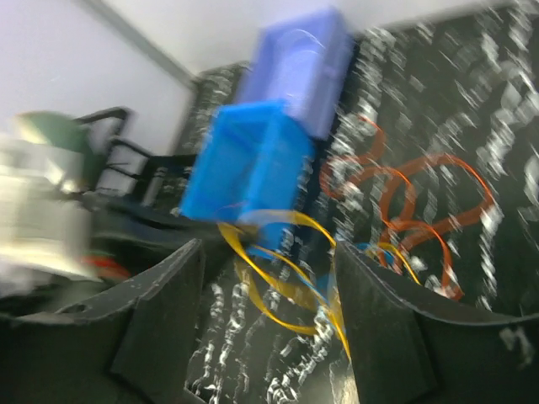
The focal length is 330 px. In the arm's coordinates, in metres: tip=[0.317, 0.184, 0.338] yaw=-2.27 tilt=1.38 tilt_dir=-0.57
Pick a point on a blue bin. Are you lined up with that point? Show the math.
Blue bin: at (274, 151)
Going straight down, the gripper lands at: (428, 324)
Offset right in the picture: about -0.151 m
Offset up in the picture: about 0.254 m
Picture right, in the arm's axes = (cos(yaw), sin(yaw)) = (cos(-2.27), sin(-2.27)) = (-0.644, -0.765)
Picture up, in the arm's axes = (-sin(yaw), cos(yaw)) = (0.765, -0.644)
Move = offset right * picture right + offset up * picture up = -0.151 * (-0.644, -0.765) + 0.254 * (0.765, -0.644) = (0.292, -0.048) m
New position = tip + move = (0.317, 0.184) + (0.292, -0.048) = (0.609, 0.136) m
Length of the move = sqrt(0.292^2 + (-0.048)^2) = 0.296 m
Lined up (within 0.02 m)? 0.296 >= 0.02, so no
